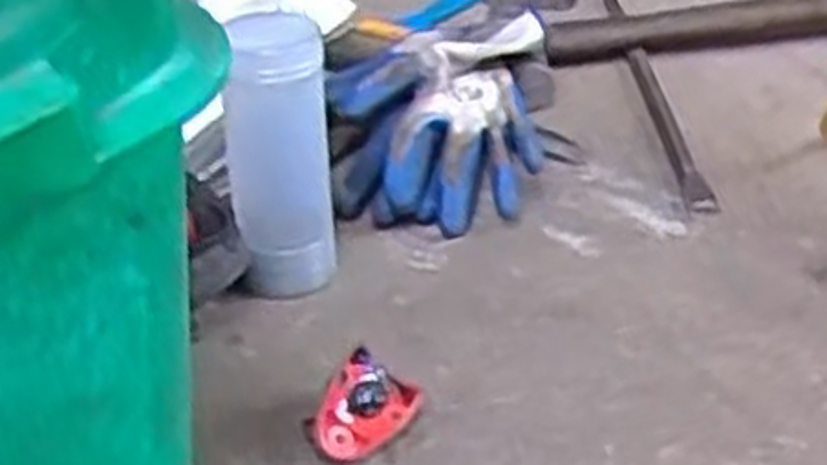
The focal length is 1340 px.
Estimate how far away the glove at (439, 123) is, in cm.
86.8
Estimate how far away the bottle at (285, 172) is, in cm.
73.7
